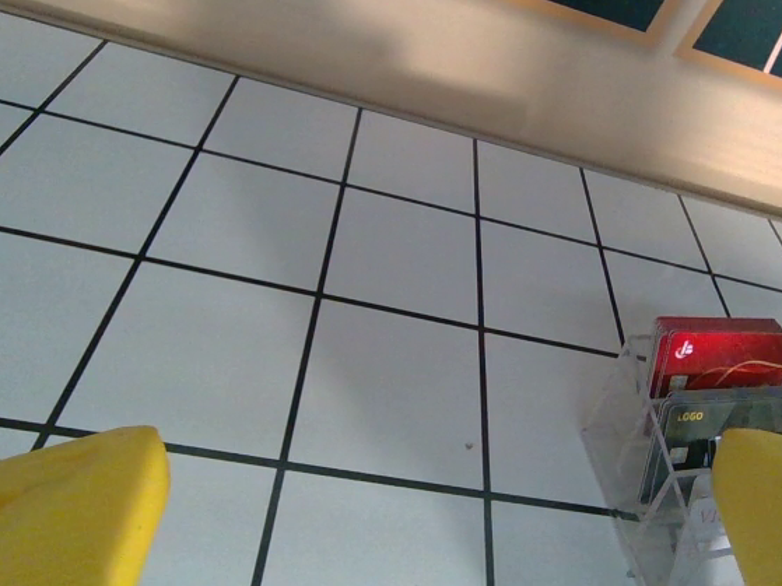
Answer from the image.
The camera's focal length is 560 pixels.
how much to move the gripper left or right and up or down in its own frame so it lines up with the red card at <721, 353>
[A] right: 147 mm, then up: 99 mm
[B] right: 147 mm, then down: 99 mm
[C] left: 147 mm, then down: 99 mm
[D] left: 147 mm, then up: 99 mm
[B] right: 147 mm, then down: 99 mm
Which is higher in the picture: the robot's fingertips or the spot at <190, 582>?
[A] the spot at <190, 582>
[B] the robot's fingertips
[B] the robot's fingertips
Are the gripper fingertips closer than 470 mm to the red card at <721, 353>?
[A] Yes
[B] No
[A] Yes
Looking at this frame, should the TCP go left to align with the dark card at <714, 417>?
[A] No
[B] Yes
[A] No
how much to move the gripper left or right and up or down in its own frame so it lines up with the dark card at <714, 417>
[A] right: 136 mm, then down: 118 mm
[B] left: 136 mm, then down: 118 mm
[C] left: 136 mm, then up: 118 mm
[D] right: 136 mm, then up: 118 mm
[A] right: 136 mm, then down: 118 mm
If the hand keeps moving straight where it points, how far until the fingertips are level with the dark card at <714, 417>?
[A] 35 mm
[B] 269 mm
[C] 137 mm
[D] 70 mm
[C] 137 mm
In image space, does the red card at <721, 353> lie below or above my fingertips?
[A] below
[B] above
[B] above
